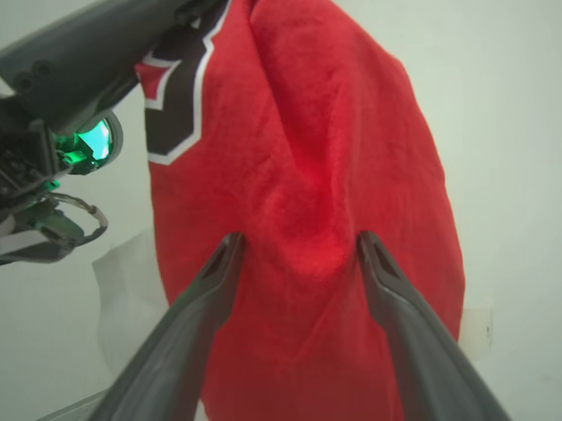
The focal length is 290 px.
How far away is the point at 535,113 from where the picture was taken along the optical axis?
37.1cm

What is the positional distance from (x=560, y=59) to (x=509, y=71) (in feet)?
0.209

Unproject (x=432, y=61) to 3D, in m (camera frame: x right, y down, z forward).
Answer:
(0.266, -0.264, 0.493)

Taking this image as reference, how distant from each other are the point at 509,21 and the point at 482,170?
0.698 feet

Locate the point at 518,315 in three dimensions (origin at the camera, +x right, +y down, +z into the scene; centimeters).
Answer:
(39.9, 17.6, 42.2)

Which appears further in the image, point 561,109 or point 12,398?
point 12,398

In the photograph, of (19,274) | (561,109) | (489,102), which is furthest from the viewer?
(19,274)

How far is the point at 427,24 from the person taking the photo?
0.485 metres

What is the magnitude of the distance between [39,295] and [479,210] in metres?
0.836

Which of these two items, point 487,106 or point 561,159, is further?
point 487,106

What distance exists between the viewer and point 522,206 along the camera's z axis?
401 millimetres

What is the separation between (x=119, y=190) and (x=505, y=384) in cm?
81.1

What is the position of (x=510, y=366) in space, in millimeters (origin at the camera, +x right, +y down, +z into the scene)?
(408, 279, 440)

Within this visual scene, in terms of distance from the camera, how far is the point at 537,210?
38.4cm

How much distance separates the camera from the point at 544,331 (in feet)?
1.277

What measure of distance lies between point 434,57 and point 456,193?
0.242 m

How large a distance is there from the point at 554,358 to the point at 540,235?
0.201m

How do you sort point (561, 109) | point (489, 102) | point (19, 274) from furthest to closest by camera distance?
point (19, 274), point (489, 102), point (561, 109)

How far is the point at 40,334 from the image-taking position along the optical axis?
58.9 centimetres

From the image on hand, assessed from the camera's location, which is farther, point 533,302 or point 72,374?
point 72,374

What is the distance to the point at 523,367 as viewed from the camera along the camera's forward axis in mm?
421

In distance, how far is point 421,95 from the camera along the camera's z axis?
1.712ft

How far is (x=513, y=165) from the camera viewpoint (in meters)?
0.405
